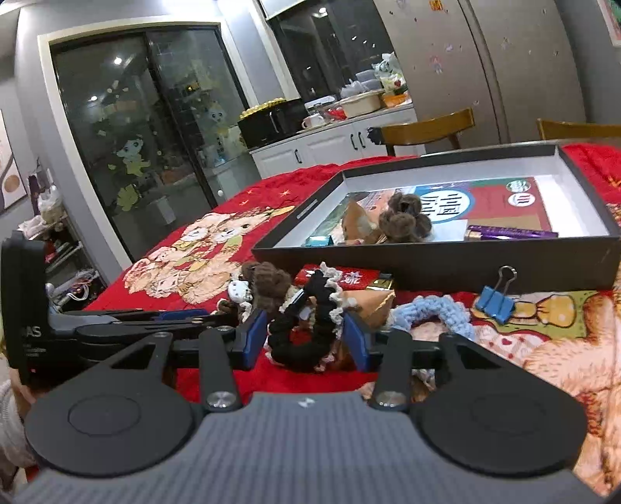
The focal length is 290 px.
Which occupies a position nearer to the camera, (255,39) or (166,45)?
(166,45)

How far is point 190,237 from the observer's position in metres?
0.594

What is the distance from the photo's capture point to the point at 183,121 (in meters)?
1.895

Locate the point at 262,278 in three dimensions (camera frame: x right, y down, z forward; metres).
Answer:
(-0.035, 0.025, 0.227)

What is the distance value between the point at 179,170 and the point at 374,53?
1.741 m

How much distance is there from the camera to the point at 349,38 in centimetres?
187.4

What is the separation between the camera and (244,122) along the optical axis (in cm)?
220.5

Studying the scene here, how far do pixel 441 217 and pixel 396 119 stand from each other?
164.6 centimetres

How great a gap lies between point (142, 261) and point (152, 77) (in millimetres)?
1838

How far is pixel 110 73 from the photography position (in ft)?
4.408

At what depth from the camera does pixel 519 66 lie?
2.817ft

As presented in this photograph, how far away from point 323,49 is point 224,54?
952mm

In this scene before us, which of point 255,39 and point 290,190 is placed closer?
point 290,190

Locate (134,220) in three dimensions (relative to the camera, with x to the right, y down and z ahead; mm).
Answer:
(-1097, -171, 1603)

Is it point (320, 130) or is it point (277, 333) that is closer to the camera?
point (277, 333)

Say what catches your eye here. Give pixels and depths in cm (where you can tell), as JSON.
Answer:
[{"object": "blue binder clip", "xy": [496, 300], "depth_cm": 15.6}, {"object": "red packet", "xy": [337, 277]}, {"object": "light blue crochet scrunchie", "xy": [434, 314], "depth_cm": 16.7}, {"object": "black scrunchie", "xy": [298, 333], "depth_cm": 18.3}]

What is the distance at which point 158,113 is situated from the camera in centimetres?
171.9

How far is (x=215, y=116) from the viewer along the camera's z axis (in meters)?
2.190
